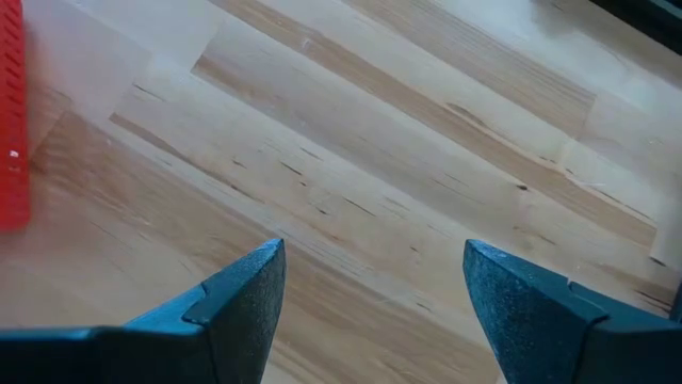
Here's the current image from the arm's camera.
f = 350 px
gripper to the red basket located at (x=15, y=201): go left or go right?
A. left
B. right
A. left
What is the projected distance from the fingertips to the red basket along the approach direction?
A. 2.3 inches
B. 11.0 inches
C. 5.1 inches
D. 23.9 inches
A. 2.3 inches
